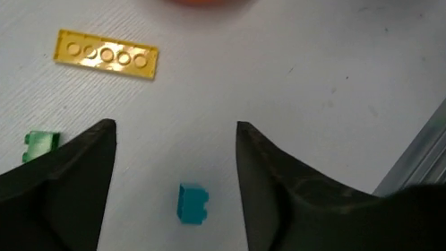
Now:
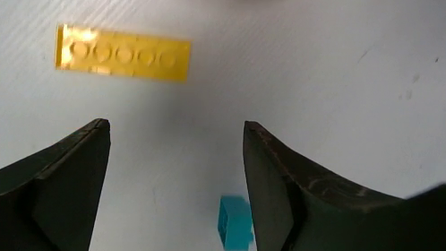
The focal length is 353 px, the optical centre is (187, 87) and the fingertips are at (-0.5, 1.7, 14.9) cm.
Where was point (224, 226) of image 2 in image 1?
[182, 203]
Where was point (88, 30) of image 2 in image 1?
[82, 35]
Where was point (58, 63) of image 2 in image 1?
[55, 58]
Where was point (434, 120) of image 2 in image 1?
[353, 126]
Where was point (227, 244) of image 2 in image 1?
[183, 218]
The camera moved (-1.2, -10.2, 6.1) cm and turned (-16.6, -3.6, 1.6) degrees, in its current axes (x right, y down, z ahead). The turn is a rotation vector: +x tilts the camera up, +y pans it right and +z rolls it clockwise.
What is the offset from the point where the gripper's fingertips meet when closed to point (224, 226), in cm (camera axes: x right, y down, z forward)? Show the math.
Match in image 1: (182, 203)
Lens distortion: small
Without the rotation = (182, 203) rotated by (16.6, 3.6, -1.6) degrees = (206, 97)
Shift in y = 97 - 226 = -129 px
Pixels from centre = 97 - 87 = 10 px
Depth = (focal length · move down - pixels from centre · move ahead) / shift = (353 · (-10.2) - 10 · 6.1) / (-129) = (-3600.6 - 61) / (-129) = -3661.6 / (-129) = 28.4 cm
Right of the camera = (x - centre x) · depth / focal length = (224 - 187) · 28.4 / 353 = 3.0 cm
Down from the camera = (y - centre y) · depth / focal length = (226 - 87) · 28.4 / 353 = 11.2 cm
Offset = (right, down, depth) - fingertips = (3.0, 11.2, 28.4) - (-0.5, 1.7, 14.9) = (3.5, 9.5, 13.5) cm
Between the fingers? no
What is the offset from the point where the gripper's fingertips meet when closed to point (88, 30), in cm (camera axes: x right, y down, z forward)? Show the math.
Match in image 1: (82, 35)
Lens distortion: small
Without the rotation = (82, 35) rotated by (16.6, 3.6, -1.6) degrees = (95, -72)
Shift in y = -72 - 30 = -102 px
Pixels from centre = -72 - 87 = -159 px
Depth = (focal length · move down - pixels from centre · move ahead) / shift = (353 · (-10.2) - (-159) · 6.1) / (-102) = (-3600.6 - (-969.9)) / (-102) = -2630.7 / (-102) = 25.8 cm
Right of the camera = (x - centre x) · depth / focal length = (88 - 187) · 25.8 / 353 = -7.2 cm
Down from the camera = (y - centre y) · depth / focal length = (30 - 87) · 25.8 / 353 = -4.2 cm
Offset = (right, down, depth) - fingertips = (-7.2, -4.2, 25.8) - (-0.5, 1.7, 14.9) = (-6.7, -5.9, 10.9) cm
Between the fingers? no
